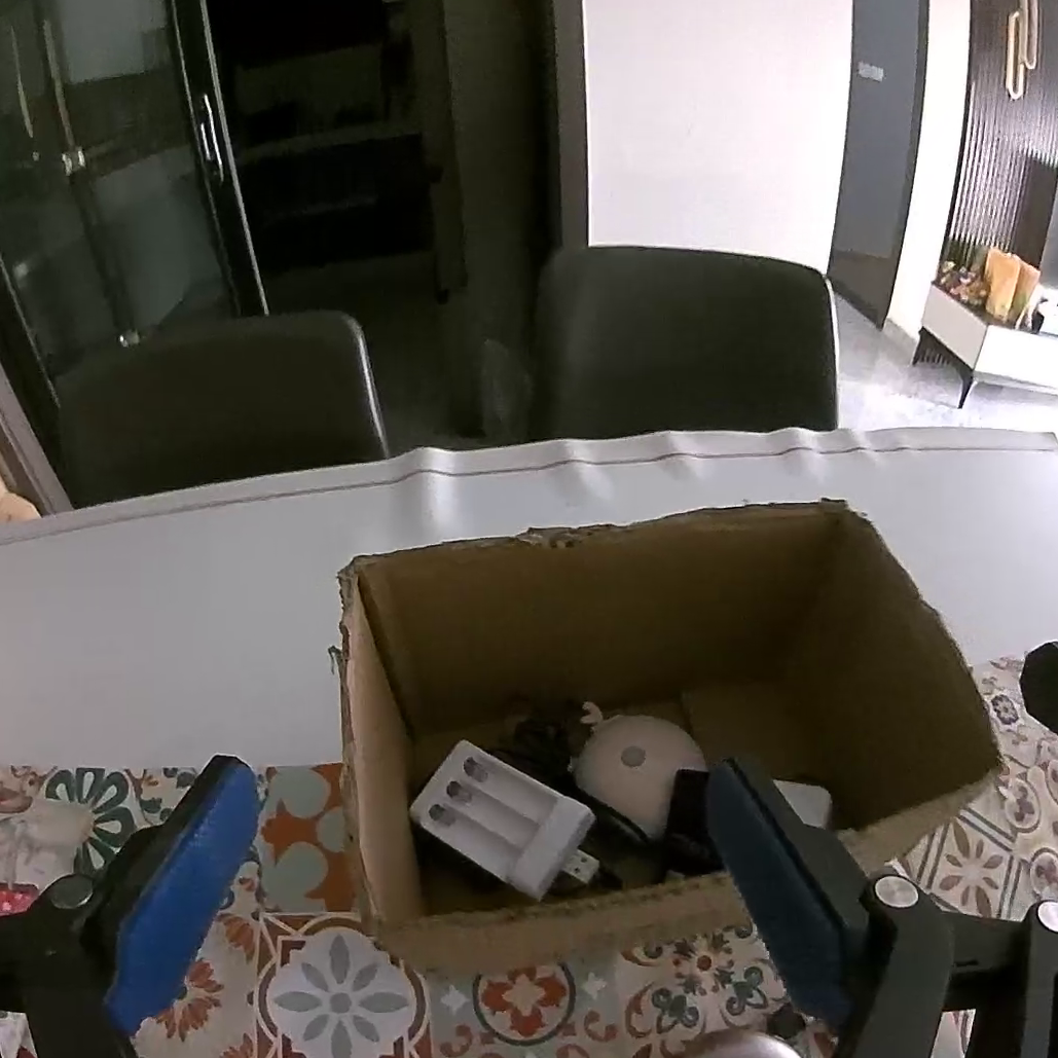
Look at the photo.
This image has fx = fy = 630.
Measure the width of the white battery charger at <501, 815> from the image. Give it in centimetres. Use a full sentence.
For the white battery charger at <501, 815>, the width is 4.8 centimetres.
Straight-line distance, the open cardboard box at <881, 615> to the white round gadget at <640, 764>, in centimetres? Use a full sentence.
The distance from the open cardboard box at <881, 615> to the white round gadget at <640, 764> is 14.0 centimetres.
